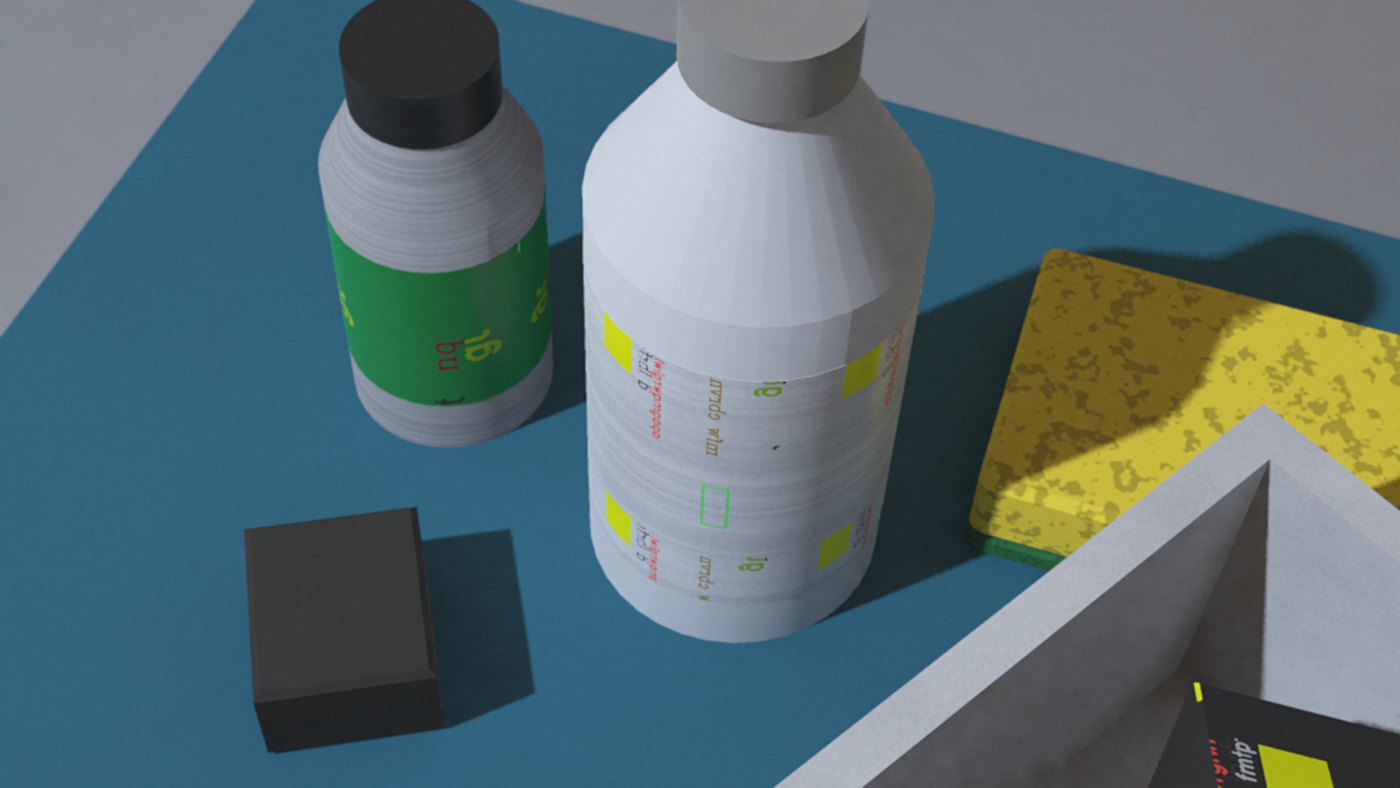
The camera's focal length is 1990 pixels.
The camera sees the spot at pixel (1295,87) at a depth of 1828 mm.
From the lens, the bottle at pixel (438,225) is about 383 mm away.
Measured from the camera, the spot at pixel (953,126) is 504 mm away.
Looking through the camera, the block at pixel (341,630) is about 382 mm away.
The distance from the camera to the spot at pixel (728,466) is 361 mm.
